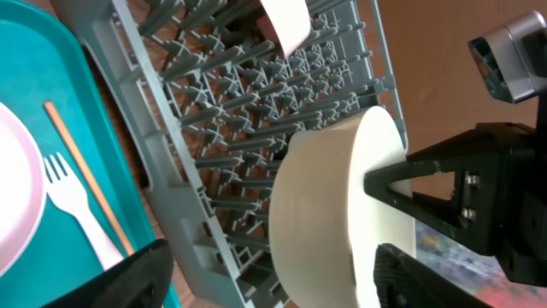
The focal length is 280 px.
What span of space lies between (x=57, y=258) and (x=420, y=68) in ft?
2.714

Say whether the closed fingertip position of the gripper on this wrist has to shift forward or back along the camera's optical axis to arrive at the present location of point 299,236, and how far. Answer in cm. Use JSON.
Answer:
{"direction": "forward", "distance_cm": 5.8}

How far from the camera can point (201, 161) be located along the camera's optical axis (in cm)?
32.2

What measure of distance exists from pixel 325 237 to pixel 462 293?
0.083m

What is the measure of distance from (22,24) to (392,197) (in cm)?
33.2

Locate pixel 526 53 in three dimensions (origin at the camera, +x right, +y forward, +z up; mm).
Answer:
(123, 134, 49)

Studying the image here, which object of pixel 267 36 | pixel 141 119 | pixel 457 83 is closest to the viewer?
pixel 141 119

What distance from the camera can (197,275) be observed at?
0.988 feet

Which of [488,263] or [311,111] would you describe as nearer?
[311,111]

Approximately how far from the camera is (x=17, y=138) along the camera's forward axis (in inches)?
8.75

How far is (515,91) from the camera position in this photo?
142 mm

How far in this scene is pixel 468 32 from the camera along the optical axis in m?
0.647

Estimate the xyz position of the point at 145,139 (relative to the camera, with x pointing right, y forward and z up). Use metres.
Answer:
(-0.119, 0.255, 0.015)

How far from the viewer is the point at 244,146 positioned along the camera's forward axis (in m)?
0.348

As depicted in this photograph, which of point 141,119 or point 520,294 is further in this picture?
point 520,294

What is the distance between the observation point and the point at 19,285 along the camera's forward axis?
0.745 ft

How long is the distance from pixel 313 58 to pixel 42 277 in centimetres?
46.5

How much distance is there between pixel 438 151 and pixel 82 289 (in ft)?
0.605

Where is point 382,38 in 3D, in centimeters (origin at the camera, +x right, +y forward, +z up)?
(20.5, 52.5, 22.0)

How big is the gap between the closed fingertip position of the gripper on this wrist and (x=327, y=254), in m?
0.057

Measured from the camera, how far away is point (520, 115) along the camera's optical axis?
0.633 meters

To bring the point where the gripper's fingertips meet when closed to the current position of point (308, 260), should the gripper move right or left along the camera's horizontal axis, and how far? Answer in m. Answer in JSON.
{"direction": "right", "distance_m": 0.020}

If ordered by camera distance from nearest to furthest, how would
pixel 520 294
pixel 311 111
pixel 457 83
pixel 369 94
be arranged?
pixel 311 111
pixel 369 94
pixel 457 83
pixel 520 294

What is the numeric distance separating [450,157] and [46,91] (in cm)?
32.2

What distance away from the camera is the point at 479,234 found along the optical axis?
0.512 ft

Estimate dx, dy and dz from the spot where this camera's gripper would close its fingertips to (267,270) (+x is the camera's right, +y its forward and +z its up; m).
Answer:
(-0.007, 0.254, -0.112)

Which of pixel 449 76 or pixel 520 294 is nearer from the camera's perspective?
pixel 449 76
